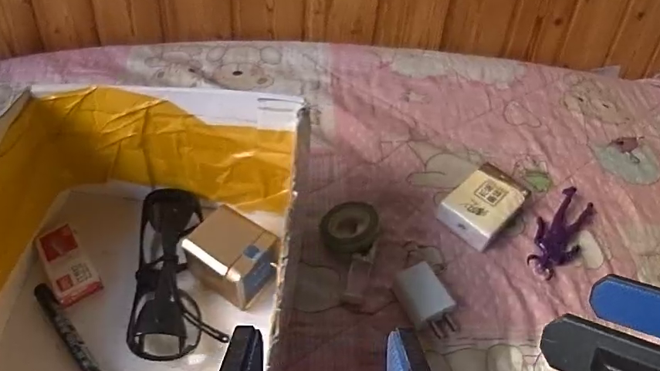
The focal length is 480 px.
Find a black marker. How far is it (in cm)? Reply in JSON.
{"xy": [82, 355], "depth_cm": 27.3}
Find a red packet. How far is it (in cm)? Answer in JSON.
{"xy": [68, 264], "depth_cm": 31.5}
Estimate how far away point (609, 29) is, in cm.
54.0
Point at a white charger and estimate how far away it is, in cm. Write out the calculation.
Location: (423, 295)
Edges: (404, 269), (444, 328)
Size in the image = √((444 - 404)² + (328 - 269)²) = 71 px
True size ≈ 5.1 cm
Distance from the camera = focal length · true size / size in the image = 480 · 5.1 / 71 = 34.5 cm
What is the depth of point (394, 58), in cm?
53.7
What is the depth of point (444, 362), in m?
0.304
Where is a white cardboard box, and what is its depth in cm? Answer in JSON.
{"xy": [286, 247], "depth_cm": 21.4}
